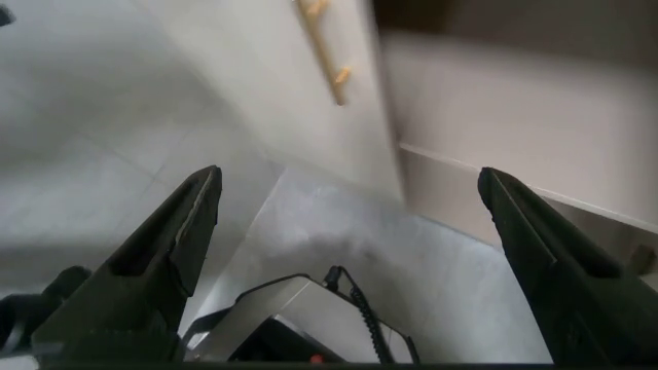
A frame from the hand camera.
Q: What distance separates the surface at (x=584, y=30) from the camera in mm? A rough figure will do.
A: 551 millimetres.
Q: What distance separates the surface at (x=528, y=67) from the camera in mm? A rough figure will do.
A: 547 millimetres.
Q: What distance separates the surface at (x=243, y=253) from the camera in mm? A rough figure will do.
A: 1012 millimetres.
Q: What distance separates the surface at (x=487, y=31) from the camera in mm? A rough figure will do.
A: 590 millimetres.
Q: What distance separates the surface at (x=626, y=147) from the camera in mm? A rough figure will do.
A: 450 millimetres.
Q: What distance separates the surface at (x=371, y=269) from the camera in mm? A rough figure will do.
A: 876 millimetres.
